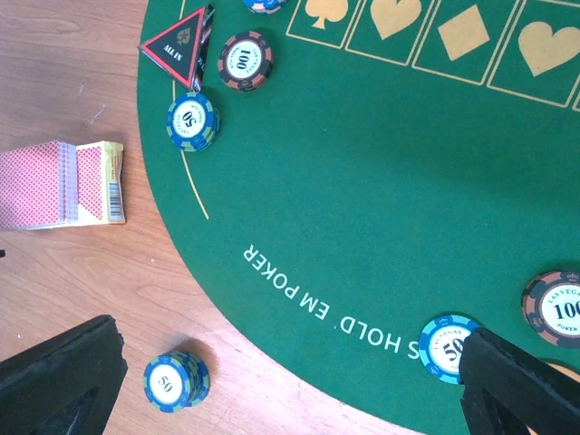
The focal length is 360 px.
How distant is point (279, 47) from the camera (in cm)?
25.0

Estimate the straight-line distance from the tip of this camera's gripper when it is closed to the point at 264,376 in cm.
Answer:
17.2

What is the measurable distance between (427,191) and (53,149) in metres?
0.275

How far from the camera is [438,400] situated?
0.688ft

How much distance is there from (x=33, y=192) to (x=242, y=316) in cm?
19.4

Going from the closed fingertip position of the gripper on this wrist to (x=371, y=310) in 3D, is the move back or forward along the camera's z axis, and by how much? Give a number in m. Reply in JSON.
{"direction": "forward", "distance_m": 0.129}

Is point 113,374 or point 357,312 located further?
point 357,312

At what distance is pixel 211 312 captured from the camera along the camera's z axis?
0.860 ft

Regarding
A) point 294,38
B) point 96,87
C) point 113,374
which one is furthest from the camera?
point 96,87

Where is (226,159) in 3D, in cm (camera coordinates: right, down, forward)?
(-4.7, -4.2, 26.1)

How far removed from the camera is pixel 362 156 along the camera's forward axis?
229 millimetres

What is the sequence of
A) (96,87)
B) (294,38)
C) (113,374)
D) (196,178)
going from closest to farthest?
(113,374) < (294,38) < (196,178) < (96,87)

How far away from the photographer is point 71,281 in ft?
1.006

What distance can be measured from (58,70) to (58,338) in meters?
0.335

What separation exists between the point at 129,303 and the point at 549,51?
13.11 inches

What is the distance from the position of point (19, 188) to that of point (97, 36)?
0.480 ft

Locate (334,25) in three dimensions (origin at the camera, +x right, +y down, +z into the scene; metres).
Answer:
(0.030, -0.129, 0.238)

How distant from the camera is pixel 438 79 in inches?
8.50

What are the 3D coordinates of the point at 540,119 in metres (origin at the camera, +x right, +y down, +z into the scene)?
(0.141, -0.055, 0.198)

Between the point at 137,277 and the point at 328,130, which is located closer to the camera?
the point at 328,130

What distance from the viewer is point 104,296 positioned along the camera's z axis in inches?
11.59

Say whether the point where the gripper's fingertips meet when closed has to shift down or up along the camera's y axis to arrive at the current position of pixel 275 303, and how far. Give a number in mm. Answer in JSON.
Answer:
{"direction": "down", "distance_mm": 26}

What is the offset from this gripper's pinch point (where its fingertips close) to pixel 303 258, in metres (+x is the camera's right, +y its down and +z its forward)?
(0.007, -0.006, 0.144)

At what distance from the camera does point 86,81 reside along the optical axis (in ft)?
1.016

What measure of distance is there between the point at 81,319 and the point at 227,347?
0.461 ft

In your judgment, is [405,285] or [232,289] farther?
[232,289]

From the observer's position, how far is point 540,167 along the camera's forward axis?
0.197 metres
